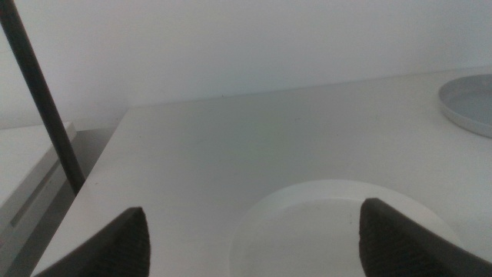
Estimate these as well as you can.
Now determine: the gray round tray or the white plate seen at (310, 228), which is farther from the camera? The gray round tray
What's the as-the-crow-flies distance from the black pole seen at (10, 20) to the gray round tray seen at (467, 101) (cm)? Roughly 60.5 cm
